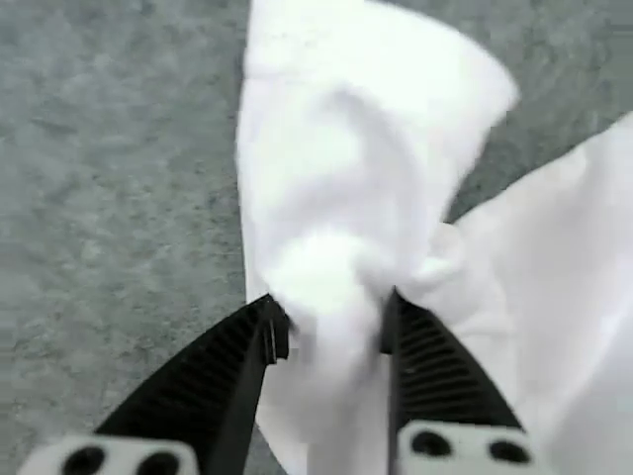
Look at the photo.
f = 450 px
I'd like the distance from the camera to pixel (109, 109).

Around 4.8 in.

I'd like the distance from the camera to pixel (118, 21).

Around 4.6 in.

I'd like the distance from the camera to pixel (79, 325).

Around 5.6 in.

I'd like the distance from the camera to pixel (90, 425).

Around 6.0 in.

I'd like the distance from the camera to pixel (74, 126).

Around 4.9 in.

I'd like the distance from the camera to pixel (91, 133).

Around 4.9 in.

